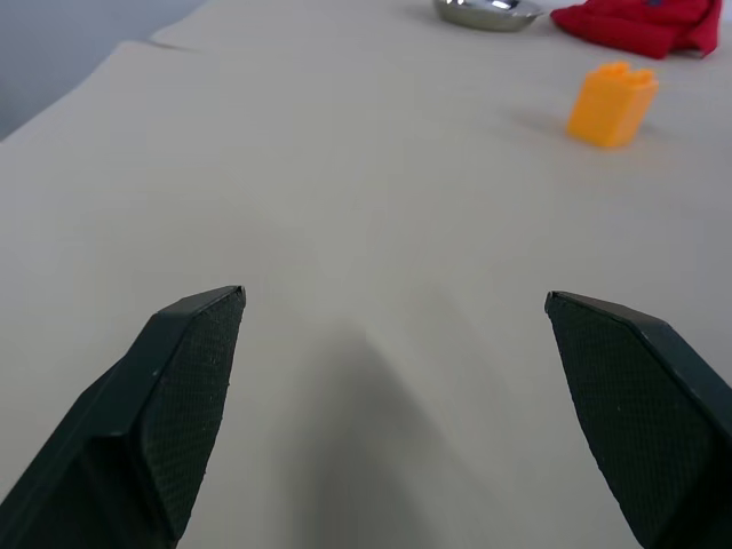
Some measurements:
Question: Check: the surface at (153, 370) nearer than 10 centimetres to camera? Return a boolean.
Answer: True

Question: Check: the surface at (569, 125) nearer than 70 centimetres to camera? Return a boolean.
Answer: True

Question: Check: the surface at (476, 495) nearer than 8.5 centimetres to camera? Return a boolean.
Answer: False

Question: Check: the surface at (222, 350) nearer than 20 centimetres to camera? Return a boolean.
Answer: True

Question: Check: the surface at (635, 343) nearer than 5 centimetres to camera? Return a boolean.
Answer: False

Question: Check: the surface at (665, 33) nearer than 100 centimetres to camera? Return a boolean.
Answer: True

